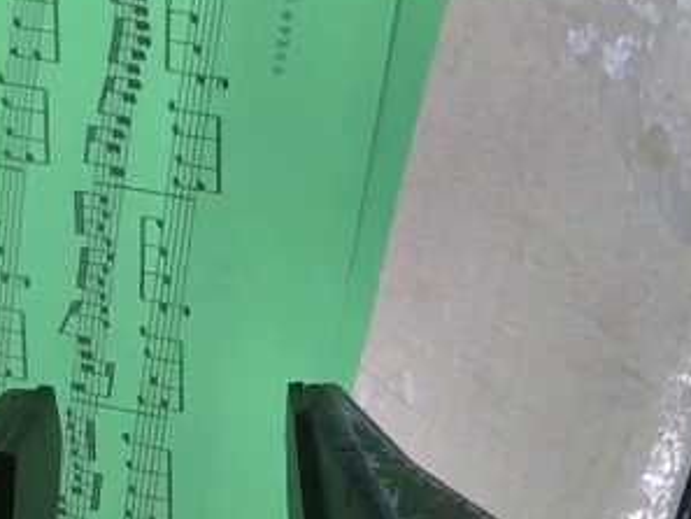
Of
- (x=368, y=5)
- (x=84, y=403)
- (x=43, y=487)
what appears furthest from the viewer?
(x=84, y=403)

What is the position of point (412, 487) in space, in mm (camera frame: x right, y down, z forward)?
(7, 23, 105)

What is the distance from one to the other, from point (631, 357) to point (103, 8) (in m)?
0.138

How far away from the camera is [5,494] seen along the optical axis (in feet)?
0.360

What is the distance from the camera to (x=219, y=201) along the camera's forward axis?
22.2 cm

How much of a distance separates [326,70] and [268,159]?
0.023 metres

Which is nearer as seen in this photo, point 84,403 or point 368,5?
point 368,5

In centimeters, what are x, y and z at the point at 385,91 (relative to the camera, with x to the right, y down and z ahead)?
(0.8, -3.6, 21.6)

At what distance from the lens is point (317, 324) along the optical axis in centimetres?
22.7

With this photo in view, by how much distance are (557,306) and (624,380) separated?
0.022m

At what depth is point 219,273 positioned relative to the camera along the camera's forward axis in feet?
0.739

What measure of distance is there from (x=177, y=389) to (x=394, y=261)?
0.192ft

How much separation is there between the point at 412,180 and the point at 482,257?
0.023 meters

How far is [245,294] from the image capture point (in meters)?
0.226

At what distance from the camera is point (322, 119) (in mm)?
217

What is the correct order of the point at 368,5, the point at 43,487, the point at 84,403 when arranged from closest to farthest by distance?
the point at 43,487
the point at 368,5
the point at 84,403

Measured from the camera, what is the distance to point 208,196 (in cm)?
22.2

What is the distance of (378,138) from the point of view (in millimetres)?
218

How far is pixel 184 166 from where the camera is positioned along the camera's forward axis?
0.724ft

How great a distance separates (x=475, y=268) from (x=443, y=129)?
0.031 meters

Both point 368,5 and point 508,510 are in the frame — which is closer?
point 368,5

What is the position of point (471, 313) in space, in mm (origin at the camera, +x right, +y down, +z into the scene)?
(27, 12, 225)
